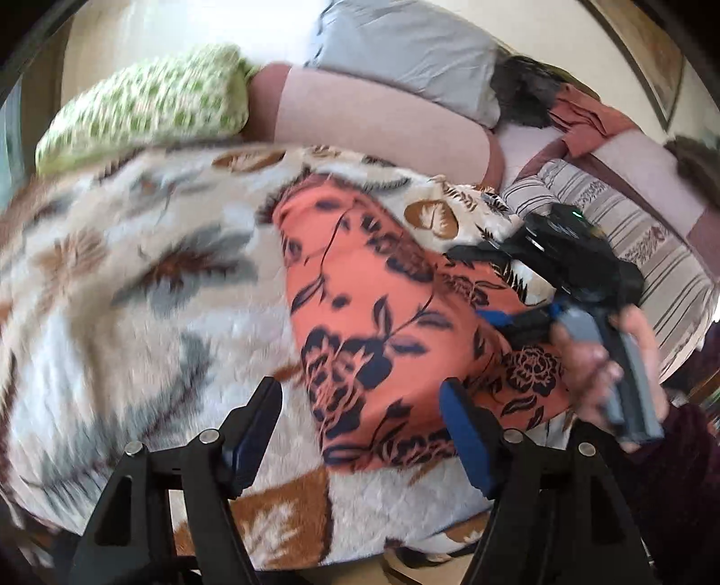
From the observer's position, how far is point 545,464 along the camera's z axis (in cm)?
6.0

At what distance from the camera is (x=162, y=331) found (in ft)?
0.603

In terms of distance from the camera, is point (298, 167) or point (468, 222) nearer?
point (298, 167)

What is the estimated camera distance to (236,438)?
0.233 ft

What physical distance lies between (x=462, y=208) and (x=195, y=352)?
22.02 inches

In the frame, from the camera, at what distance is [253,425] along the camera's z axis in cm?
7.9

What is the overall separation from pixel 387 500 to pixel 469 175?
841 mm

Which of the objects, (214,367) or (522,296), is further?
(522,296)

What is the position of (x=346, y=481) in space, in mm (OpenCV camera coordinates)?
(-8, 116, 162)

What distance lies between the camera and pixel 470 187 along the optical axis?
0.728m

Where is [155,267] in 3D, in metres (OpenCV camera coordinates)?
(-0.205, -0.043, 0.222)

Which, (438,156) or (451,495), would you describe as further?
(438,156)

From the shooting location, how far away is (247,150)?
462 millimetres

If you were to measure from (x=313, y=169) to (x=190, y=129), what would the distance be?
0.892 ft

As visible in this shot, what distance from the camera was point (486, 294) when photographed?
306mm

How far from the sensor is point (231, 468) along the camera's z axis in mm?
63

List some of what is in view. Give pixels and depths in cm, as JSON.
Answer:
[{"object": "leaf-print blanket", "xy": [134, 279], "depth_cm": 20.3}]

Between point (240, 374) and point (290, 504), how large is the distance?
3.89 inches
